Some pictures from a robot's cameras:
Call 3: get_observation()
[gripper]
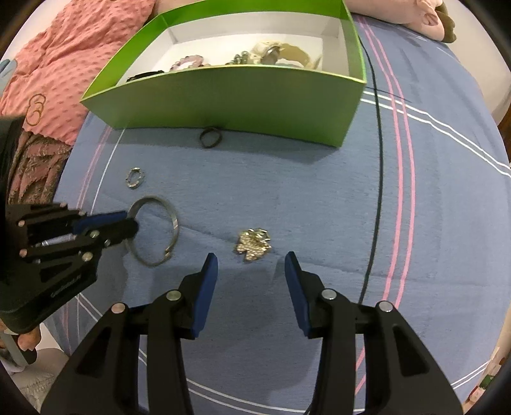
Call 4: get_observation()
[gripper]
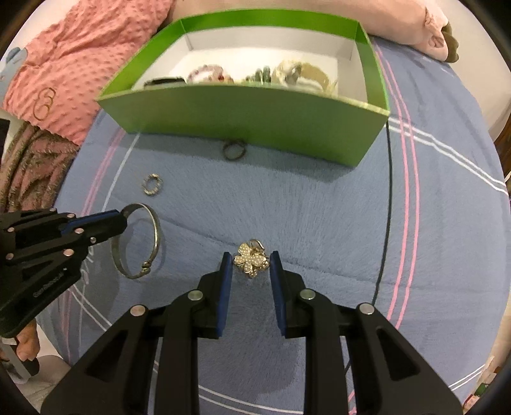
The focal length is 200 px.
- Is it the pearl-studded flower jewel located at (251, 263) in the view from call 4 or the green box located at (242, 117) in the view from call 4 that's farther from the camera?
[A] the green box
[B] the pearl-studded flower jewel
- A
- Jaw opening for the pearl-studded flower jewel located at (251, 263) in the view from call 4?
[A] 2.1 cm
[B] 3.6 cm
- A
